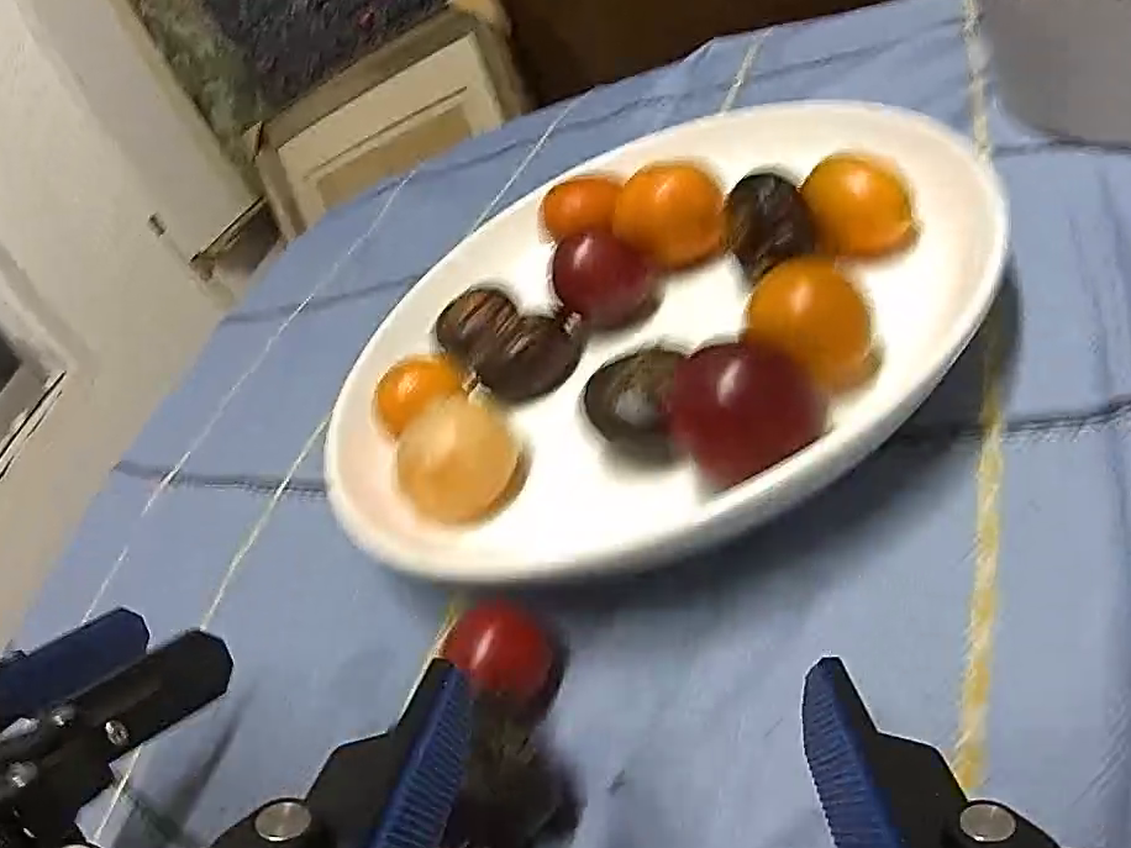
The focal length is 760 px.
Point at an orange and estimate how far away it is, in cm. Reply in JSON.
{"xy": [672, 201], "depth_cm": 27.6}
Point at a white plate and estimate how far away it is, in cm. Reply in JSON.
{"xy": [583, 514], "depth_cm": 22.9}
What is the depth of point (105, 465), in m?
1.15
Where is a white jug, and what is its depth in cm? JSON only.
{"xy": [1090, 68], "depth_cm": 22.9}
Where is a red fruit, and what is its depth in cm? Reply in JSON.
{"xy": [747, 407], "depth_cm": 17.9}
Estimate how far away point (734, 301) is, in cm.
27.3
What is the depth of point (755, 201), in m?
0.24
